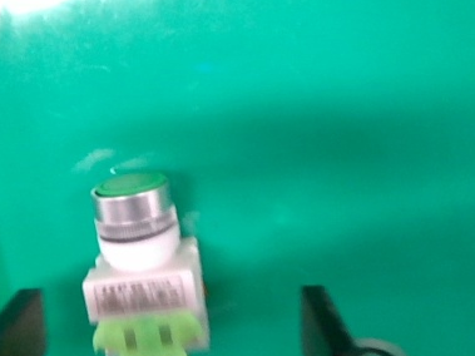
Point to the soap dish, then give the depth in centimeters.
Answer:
The camera can't see the soap dish from here.
sideways move needed to align with the white-bodied green-capped button at (138,266) (centimeters)? Reply in plain English.
Answer:
Seen from the wrist camera, the white-bodied green-capped button at (138,266) is offset from the fingertips by 1.1 centimetres left.
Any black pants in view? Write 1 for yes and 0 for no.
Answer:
0
